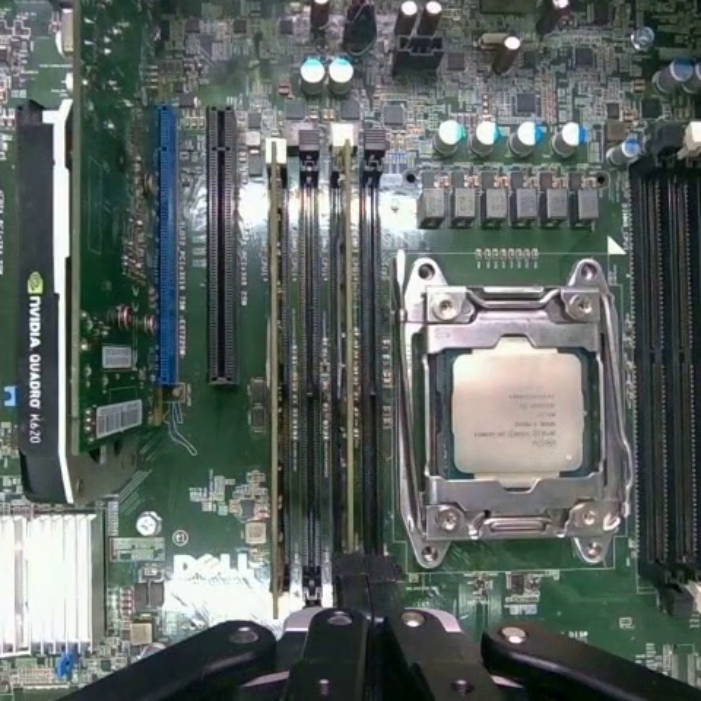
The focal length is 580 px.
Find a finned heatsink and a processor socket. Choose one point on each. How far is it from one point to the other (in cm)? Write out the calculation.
Finned heatsink: at (19, 581), depth ≈ 17.9 cm
Processor socket: at (516, 414), depth ≈ 18.8 cm
Difference across the image ≈ 16.6 cm
Depth difference = 18.8 - 17.9 = 0.9 cm
Straight-line distance = √(difference across the image² + depth difference²) = √(16.6² + 0.9²) = 16.6 cm
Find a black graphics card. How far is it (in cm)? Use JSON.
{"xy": [46, 292], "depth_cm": 12.2}
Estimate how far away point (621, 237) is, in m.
0.198
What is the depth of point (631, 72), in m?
0.200
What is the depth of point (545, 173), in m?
0.197
